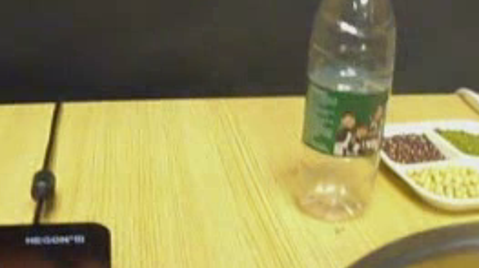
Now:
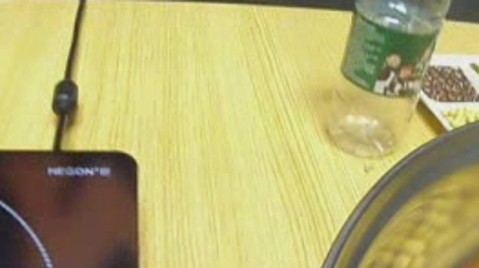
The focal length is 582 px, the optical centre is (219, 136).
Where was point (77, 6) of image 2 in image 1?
[54, 109]
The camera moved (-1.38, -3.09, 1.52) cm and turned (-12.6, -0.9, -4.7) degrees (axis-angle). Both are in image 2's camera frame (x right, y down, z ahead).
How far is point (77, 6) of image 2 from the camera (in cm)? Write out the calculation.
Match in image 1: (54, 109)
Lens distortion: too large to triangulate
Estimated depth ≈ 56.7 cm
